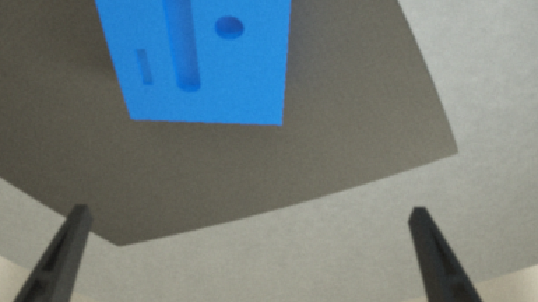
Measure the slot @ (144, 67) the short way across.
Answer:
0.011 m
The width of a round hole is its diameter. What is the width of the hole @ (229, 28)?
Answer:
0.025 m
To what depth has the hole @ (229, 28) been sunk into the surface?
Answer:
0.009 m
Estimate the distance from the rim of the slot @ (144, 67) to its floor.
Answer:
0.004 m
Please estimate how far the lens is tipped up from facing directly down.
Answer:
54 deg
